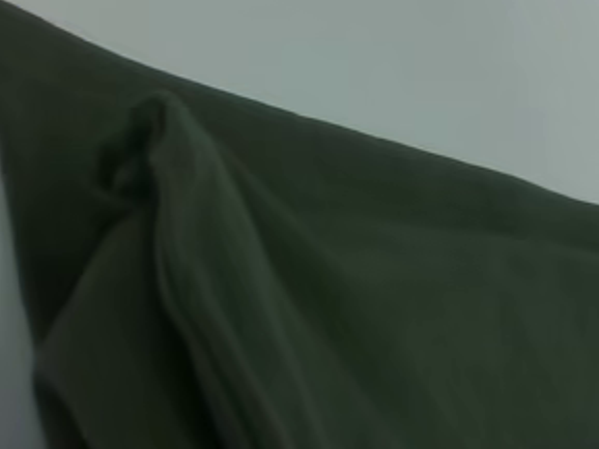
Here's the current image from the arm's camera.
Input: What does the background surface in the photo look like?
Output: It is a plain, smooth, pale grey surface.
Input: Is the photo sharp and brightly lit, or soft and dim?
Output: It is soft and dim, with blurry detail.
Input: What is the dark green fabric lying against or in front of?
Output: A plain pale grey surface
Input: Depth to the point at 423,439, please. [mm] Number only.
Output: 304
